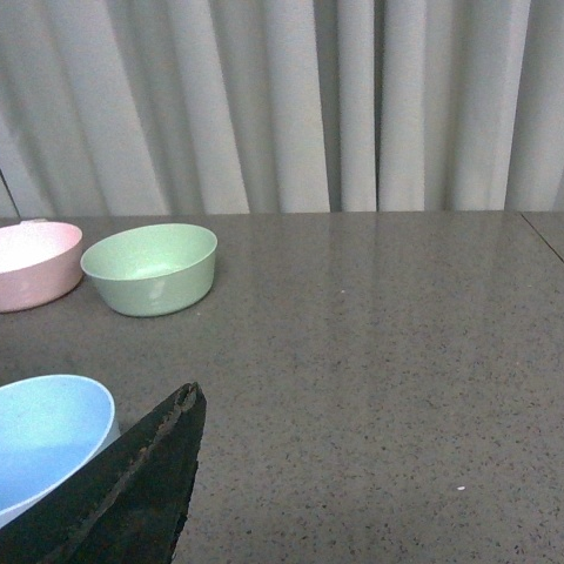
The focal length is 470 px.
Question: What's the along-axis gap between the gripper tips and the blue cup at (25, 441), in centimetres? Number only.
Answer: 8.0

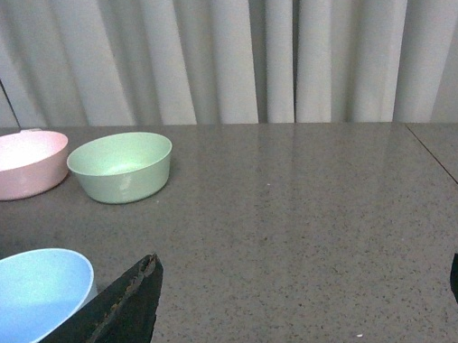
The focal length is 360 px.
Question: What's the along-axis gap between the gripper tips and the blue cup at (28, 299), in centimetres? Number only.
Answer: 8.1

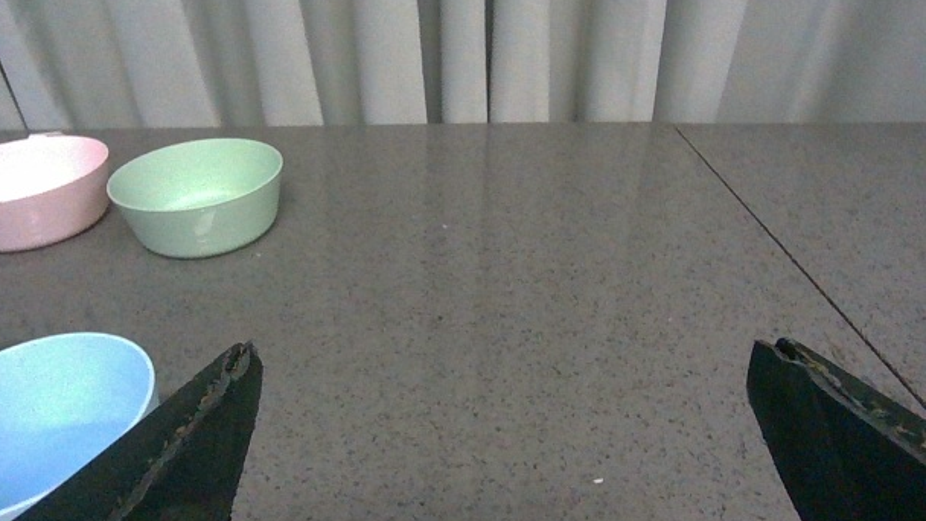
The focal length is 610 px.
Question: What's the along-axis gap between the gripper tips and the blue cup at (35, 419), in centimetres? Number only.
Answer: 8.0

